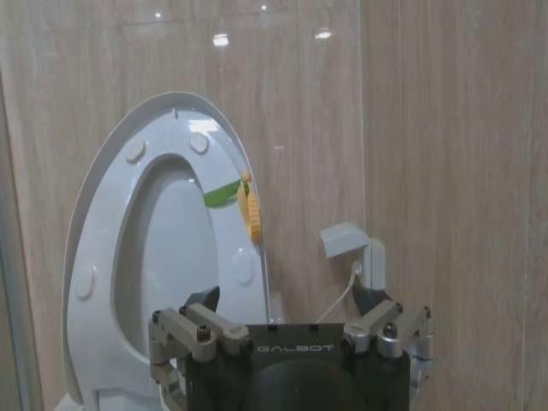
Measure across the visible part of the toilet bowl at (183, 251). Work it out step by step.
Physical span ≈ 38.0 cm
Endpoints: (66, 251), (264, 251)
Span in the image = 264 - 66 = 198 px
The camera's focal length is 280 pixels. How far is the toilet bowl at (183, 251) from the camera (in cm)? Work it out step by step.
Distance = focal length × physical span / span in the image = 280 × 38.0 / 198 = 53.7 cm
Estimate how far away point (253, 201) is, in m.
0.481
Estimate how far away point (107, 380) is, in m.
0.513
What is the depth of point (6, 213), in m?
0.822
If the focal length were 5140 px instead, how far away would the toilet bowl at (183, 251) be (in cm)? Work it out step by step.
Distance = focal length × physical span / span in the image = 5140 × 38.0 / 198 = 986.5 cm
